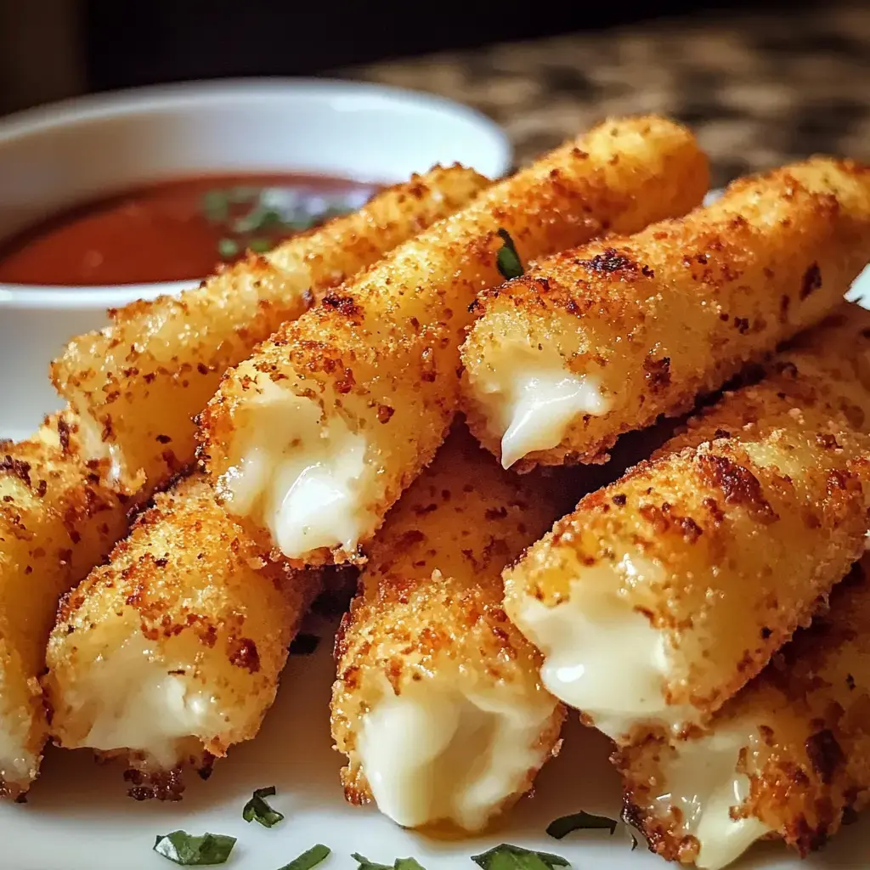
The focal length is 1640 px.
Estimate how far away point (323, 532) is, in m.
0.175
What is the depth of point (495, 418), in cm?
18.1
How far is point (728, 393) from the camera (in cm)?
19.3
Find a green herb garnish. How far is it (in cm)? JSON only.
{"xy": [194, 848], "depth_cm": 17.2}
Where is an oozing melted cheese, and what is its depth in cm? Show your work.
Pixel: (450, 754)
Opposite edges: (362, 767), (539, 736)
Apparent size = sqrt((539 - 362)^2 + (767 - 736)^2) = 180 px
True size: about 1.9 cm
Distance = focal length * true size / apparent size = 1640 * 1.9 / 180 = 17.3 cm
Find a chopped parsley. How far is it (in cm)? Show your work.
Pixel: (268, 214)
Opposite edges: (210, 223), (366, 198)
Apparent size = sqrt((366 - 210)^2 + (223 - 198)^2) = 158 px
True size: about 3.0 cm
Distance = focal length * true size / apparent size = 1640 * 3.0 / 158 = 31.1 cm
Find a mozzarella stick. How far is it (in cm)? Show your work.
Pixel: (409, 336)
Opposite edges: (231, 511), (666, 121)
Apparent size = sqrt((666 - 231)^2 + (511 - 121)^2) = 584 px
True size: about 6.5 cm
Distance = focal length * true size / apparent size = 1640 * 6.5 / 584 = 18.3 cm
